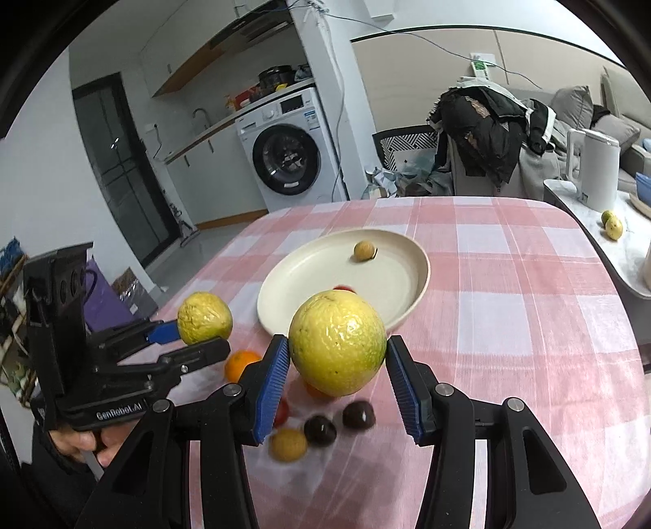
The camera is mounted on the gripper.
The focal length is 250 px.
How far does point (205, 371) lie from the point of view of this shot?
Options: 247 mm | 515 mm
247 mm

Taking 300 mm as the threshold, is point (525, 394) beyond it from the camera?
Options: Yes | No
No

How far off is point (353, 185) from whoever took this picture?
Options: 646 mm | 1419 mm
1419 mm

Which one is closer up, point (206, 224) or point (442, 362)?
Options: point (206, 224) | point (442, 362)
point (442, 362)

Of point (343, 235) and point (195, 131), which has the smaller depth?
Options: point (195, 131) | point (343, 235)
point (343, 235)

